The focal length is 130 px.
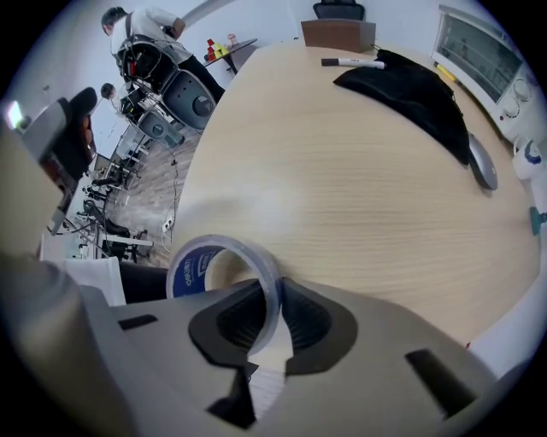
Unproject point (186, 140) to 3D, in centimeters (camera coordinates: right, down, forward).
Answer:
(-139.7, -118.1, 165.4)

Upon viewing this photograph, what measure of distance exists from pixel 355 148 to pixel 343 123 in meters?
0.042

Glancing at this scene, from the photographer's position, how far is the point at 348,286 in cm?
9.6

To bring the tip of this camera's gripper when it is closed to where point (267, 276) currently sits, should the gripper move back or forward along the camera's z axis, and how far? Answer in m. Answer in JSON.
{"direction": "back", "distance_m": 0.019}

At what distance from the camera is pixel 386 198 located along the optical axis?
10.0cm

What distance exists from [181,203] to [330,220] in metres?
0.212

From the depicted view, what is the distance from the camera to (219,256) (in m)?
0.138

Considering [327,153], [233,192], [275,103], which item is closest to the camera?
[327,153]

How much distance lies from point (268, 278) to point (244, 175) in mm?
119

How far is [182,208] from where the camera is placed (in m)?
0.177

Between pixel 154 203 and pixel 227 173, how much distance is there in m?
2.264

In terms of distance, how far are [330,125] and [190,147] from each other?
2.110m

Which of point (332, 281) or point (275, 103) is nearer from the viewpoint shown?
point (332, 281)

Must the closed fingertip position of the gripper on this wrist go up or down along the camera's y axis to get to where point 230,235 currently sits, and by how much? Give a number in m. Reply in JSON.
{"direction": "up", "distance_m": 0.029}

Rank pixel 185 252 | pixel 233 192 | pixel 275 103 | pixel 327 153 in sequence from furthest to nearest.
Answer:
pixel 275 103 → pixel 233 192 → pixel 327 153 → pixel 185 252

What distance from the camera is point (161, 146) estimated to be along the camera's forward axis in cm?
200.3

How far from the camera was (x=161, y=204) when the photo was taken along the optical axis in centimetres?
146.1

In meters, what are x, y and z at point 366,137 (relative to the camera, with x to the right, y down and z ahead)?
(0.107, -0.089, 0.118)

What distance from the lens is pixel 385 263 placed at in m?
0.089

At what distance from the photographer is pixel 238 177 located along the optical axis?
0.155 m

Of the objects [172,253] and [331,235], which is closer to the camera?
[331,235]

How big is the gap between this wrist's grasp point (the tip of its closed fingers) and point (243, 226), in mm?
57

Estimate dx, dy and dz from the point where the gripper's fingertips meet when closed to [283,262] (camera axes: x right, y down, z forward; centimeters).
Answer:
(1.5, -0.8, 1.0)

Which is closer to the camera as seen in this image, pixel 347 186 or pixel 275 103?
pixel 347 186

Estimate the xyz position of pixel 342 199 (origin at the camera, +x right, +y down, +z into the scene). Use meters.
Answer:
(0.064, -0.014, 0.113)

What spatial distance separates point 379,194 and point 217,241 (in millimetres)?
152

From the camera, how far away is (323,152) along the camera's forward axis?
129 millimetres
